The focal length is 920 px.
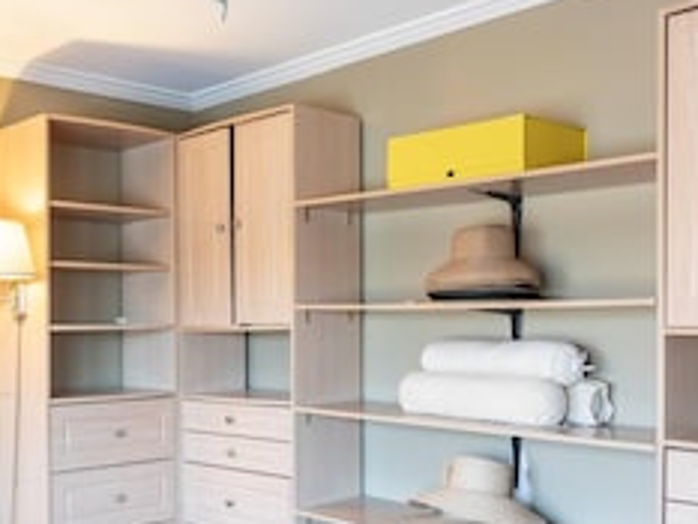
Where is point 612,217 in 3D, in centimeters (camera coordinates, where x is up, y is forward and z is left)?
(12, 306, -76)

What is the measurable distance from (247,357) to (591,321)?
4.93ft

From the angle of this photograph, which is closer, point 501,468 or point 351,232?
point 501,468

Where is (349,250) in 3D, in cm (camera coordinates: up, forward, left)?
(4, 363, 2)

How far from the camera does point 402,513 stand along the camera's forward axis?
3.31 metres

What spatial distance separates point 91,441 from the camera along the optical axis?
341 centimetres

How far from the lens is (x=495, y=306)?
9.56 feet

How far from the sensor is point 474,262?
2.98 metres

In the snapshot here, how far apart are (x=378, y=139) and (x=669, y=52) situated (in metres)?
1.29

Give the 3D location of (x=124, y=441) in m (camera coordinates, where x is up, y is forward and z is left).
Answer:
(-0.71, 3.53, 0.88)

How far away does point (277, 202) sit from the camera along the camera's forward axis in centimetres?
348

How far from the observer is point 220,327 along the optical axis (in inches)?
143

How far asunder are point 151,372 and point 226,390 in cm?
33

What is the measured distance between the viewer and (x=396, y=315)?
11.7 feet

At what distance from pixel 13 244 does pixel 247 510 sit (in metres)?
1.34

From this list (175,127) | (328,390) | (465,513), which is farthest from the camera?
(175,127)

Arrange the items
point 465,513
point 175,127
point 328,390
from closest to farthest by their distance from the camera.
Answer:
point 465,513
point 328,390
point 175,127

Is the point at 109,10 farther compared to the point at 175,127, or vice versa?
the point at 175,127

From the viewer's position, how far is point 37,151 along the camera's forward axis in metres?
3.40

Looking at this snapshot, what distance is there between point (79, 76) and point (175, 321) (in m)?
1.14

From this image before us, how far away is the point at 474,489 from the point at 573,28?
4.86ft

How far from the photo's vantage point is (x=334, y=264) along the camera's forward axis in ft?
11.7

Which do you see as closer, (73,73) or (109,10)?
(109,10)
